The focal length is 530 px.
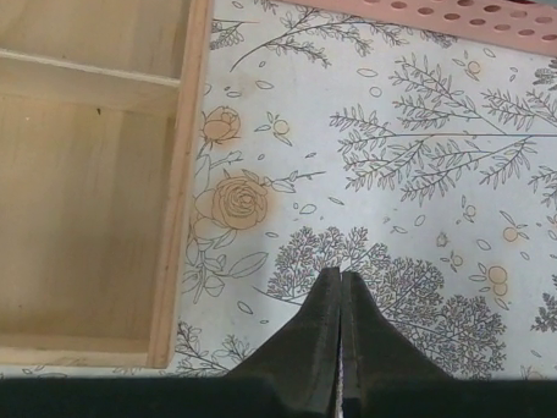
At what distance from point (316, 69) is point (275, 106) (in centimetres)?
3.1

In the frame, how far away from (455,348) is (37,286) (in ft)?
0.654

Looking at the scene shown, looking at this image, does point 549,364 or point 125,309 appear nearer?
point 125,309

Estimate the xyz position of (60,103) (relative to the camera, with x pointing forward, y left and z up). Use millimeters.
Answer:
(255, 98, 48)

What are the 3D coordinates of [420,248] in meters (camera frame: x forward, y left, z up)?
(0.267, -0.075, -0.021)

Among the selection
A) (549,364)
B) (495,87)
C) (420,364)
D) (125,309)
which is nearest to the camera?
(420,364)

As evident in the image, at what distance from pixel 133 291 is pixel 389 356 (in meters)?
0.182

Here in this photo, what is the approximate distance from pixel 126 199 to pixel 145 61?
6.7 centimetres

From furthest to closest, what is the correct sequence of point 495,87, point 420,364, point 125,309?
point 495,87 → point 125,309 → point 420,364

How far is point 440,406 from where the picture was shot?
3.2 cm

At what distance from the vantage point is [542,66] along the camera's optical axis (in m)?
0.292

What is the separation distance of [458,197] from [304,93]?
99 millimetres

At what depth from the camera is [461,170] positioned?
27.6 centimetres

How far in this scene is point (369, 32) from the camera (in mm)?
283

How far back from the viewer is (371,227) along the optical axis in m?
0.266

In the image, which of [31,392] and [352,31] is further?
[352,31]

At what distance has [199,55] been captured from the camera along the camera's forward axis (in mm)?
219

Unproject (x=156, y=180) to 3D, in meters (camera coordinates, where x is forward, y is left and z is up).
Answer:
(0.255, 0.055, 0.013)

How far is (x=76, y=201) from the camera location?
0.820 ft

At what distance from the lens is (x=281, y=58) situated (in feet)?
0.901

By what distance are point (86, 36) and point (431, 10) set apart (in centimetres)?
16.9

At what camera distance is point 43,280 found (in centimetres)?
24.3

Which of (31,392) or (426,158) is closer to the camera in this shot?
(31,392)
